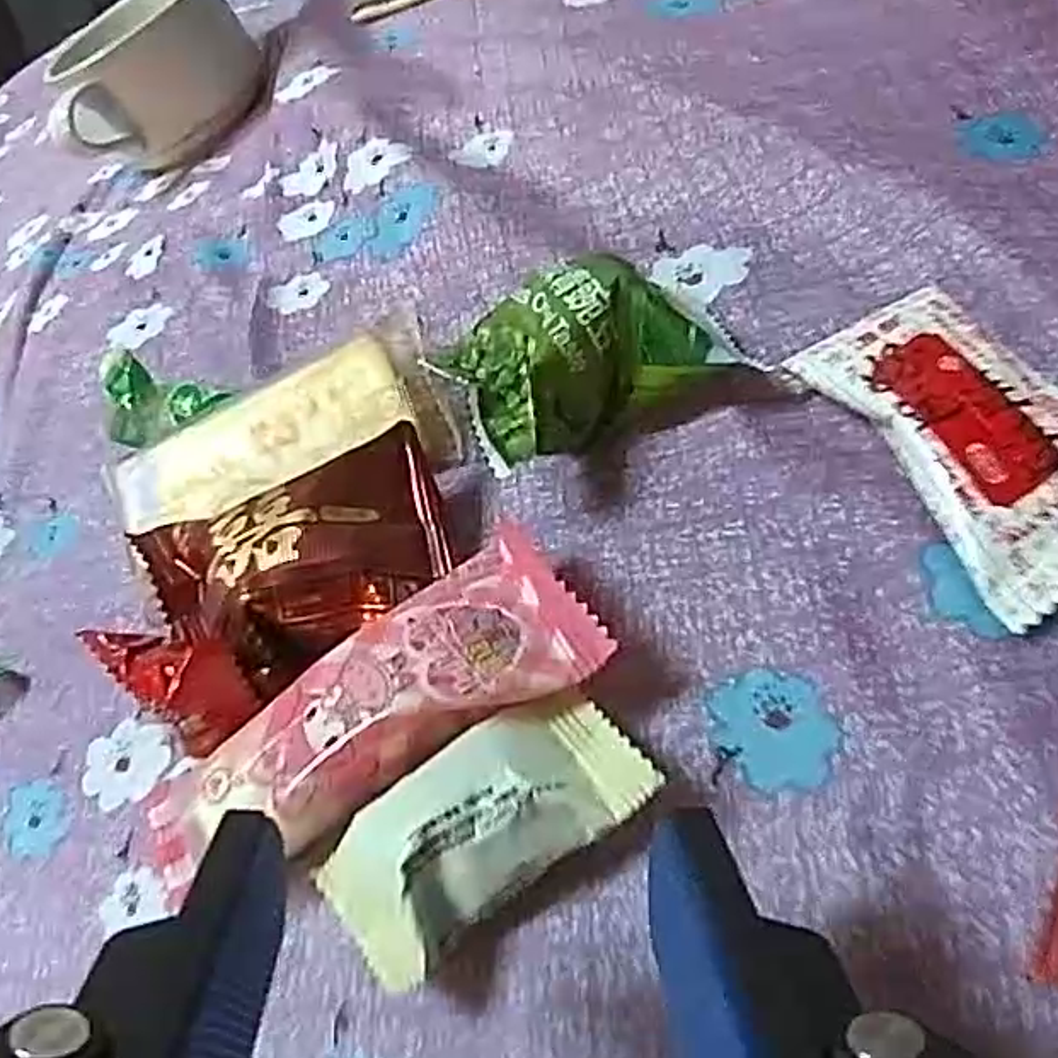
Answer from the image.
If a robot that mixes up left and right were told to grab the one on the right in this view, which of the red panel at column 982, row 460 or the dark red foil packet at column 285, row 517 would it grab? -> the dark red foil packet
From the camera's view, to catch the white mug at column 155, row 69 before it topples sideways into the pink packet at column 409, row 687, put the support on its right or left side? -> right
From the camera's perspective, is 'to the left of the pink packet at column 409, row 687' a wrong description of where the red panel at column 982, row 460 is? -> yes
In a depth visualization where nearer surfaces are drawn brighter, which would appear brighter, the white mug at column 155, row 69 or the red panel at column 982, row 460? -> the red panel
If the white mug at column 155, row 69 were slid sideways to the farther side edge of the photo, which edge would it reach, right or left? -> right
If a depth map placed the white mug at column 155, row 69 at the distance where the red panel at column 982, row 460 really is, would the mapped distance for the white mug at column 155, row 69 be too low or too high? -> too low
